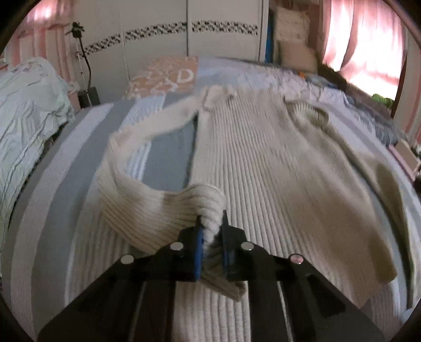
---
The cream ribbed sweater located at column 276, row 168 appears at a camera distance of 21 centimetres.
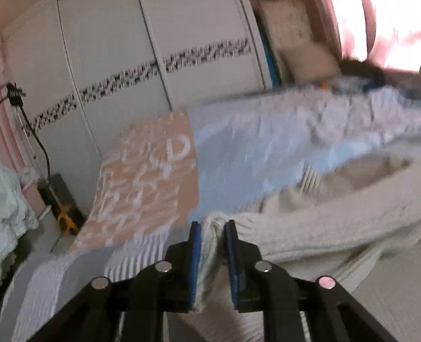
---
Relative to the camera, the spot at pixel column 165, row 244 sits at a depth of 27 centimetres.
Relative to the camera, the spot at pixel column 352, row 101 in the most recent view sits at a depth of 96 centimetres.
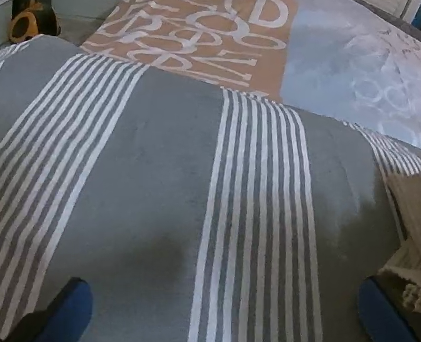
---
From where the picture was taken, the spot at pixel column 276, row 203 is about 25 centimetres away.
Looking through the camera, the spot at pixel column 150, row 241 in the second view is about 30 centimetres away.
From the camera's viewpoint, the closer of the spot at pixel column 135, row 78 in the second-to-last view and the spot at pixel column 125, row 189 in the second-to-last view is the spot at pixel column 125, row 189 in the second-to-last view.
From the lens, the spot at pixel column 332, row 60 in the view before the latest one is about 182 centimetres away.
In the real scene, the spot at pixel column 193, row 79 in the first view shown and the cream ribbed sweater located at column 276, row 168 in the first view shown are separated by 111 centimetres, point to point.
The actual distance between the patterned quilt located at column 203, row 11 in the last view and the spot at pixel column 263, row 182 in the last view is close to 89 centimetres.
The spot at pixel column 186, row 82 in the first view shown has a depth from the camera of 104 centimetres.
